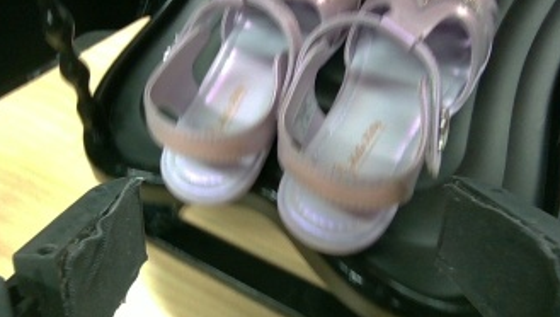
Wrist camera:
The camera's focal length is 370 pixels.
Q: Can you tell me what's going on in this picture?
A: A pair of shiny pinkish-lilac sandals sits on a black ridged surface above light wood, with dark gripper fingers at the edges of the view.
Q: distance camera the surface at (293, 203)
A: 173 millimeters
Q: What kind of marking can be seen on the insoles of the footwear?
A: Faint gold-toned lettering
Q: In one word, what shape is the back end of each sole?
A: Rounded
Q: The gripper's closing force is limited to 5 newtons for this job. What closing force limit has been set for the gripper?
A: The gripper's closing force is limited to 5 newtons.
